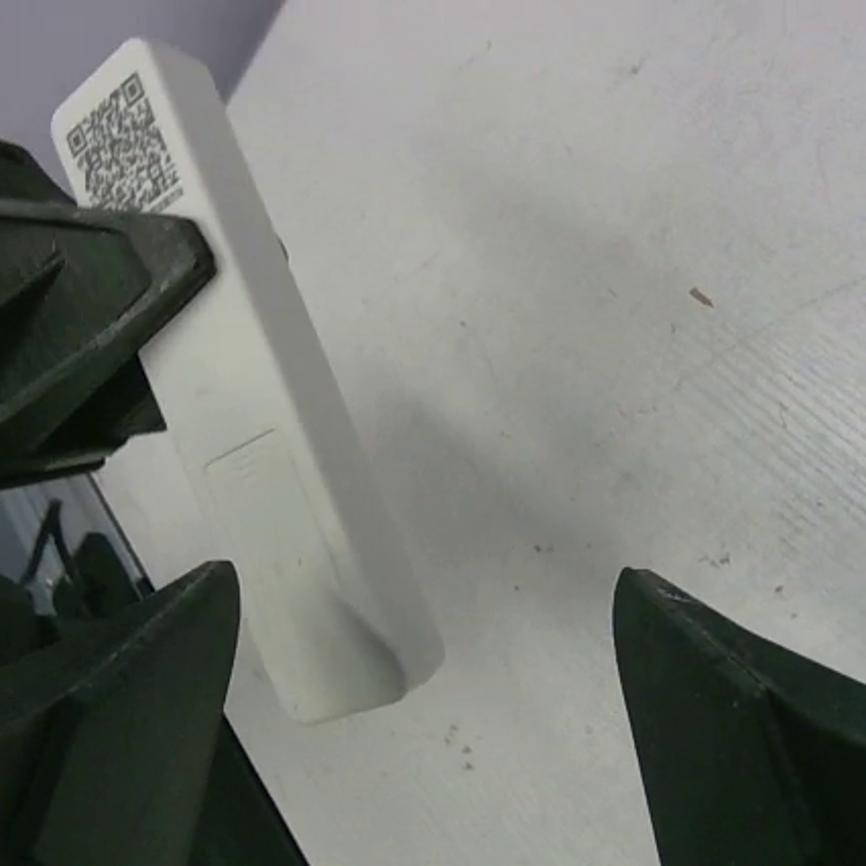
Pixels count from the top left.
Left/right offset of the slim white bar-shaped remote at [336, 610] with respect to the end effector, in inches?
left by 0.7
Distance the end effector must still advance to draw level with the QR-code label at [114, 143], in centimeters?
8.6
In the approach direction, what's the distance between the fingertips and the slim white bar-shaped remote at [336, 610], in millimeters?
6
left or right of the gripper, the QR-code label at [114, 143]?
left
